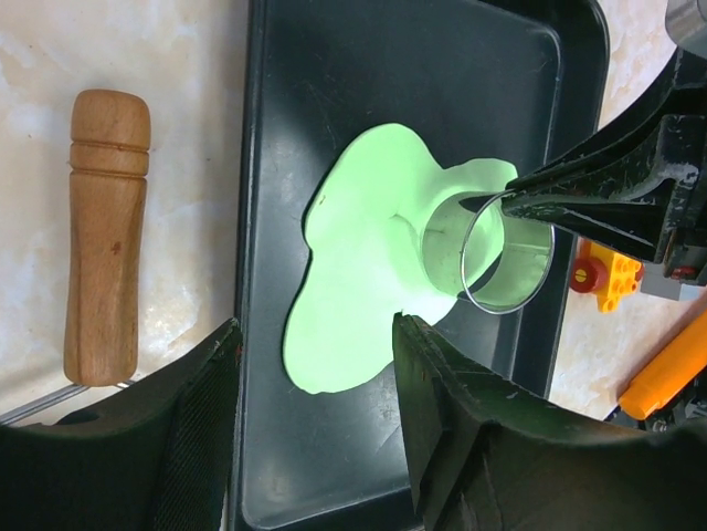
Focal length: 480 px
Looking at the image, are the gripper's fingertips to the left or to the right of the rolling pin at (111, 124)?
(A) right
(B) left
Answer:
A
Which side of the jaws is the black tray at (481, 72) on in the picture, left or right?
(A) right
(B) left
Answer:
A
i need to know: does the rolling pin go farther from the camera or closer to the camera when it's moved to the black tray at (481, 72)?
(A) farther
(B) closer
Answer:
A
